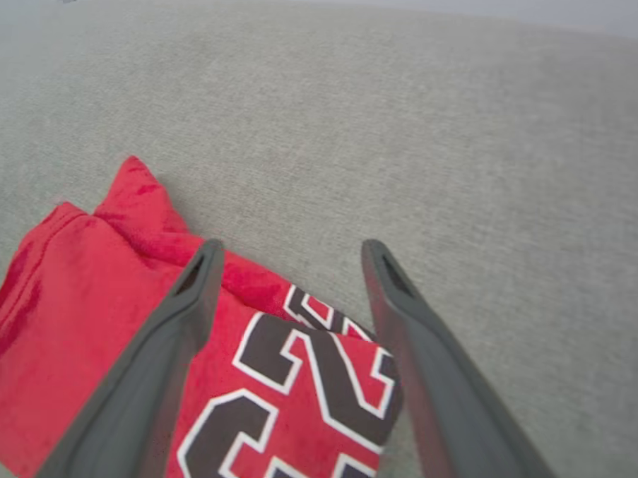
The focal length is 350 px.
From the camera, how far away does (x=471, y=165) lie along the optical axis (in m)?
0.218

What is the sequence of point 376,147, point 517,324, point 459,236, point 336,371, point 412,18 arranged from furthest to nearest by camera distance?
point 412,18, point 376,147, point 459,236, point 517,324, point 336,371

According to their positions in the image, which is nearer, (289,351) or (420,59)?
(289,351)

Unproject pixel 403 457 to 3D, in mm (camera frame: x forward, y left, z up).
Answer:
(154, -36, -95)

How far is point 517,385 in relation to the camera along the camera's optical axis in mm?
160

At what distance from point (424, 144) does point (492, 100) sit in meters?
0.063

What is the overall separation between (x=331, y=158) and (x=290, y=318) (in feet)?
0.374

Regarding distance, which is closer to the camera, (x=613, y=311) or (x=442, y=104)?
(x=613, y=311)

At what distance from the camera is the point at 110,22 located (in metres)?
0.411

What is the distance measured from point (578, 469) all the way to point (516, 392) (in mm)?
34

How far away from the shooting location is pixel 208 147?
255 millimetres

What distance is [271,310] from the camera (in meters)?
0.177

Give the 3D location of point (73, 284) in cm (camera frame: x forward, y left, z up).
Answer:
(17.4, 13.1, -2.5)

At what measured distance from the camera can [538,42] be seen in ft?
0.918

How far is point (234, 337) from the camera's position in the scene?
0.158 m

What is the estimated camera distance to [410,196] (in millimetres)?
212

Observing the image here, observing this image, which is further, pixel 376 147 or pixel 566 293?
pixel 376 147

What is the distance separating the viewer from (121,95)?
308mm

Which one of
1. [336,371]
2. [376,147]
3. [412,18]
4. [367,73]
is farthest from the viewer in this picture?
[412,18]

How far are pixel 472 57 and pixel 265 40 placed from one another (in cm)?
18.6

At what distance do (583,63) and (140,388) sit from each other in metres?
0.339

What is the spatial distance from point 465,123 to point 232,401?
0.217 meters

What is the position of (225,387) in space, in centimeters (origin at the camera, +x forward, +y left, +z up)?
(14.7, 4.0, -6.4)
